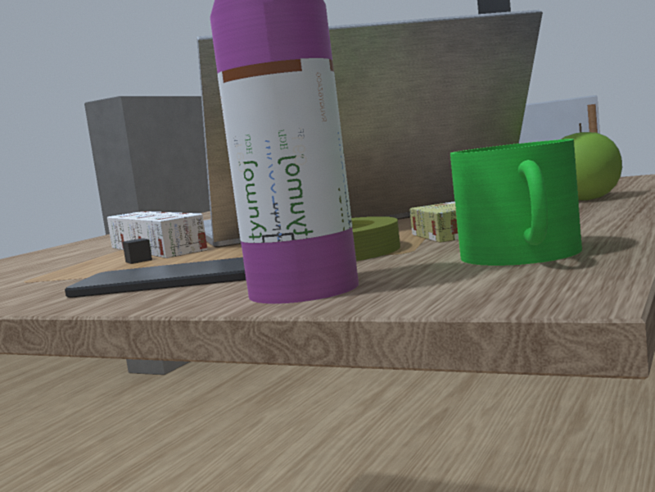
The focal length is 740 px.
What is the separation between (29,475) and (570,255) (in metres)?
1.920

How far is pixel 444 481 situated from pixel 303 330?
1394 mm

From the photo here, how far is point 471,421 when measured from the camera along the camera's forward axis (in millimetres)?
2029

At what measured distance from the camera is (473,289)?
44.6 cm

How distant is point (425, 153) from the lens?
0.819 metres

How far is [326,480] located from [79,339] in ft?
4.504

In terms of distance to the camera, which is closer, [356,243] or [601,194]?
[356,243]

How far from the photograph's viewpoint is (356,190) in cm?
81.7

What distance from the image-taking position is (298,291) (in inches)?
18.44

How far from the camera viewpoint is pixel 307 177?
18.13 inches

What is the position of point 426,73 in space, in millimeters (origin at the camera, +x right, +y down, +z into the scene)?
(103, -179, 765)

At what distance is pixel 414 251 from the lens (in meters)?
0.615

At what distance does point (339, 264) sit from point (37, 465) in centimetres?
191.8

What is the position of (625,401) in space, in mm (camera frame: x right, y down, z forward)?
(823, 428, 2034)

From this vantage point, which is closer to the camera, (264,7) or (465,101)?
(264,7)

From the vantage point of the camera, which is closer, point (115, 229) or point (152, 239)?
point (152, 239)

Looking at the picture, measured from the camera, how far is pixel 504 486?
5.386 feet

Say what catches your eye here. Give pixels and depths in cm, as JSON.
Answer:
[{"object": "box", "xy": [160, 232], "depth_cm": 76.3}, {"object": "phone", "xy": [160, 277], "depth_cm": 58.6}, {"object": "block", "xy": [137, 251], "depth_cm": 75.4}, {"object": "mug", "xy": [508, 205], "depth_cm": 49.9}]
